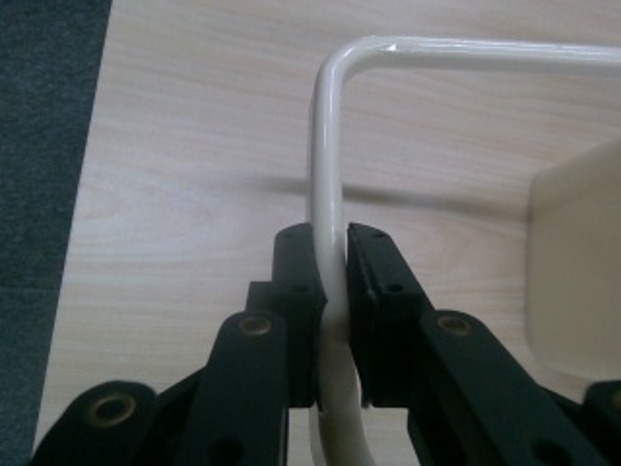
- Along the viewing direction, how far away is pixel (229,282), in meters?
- Pixel (229,282) sits about 0.234 m away.
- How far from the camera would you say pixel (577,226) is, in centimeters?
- Depth: 26.0 cm.
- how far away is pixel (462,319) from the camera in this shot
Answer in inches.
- Estimated at 3.0 in.
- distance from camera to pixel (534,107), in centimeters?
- The camera is 31.2 cm from pixel (534,107).
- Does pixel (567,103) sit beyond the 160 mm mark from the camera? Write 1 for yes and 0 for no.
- 1
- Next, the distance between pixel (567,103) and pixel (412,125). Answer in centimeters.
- Estimated: 13.2 cm.
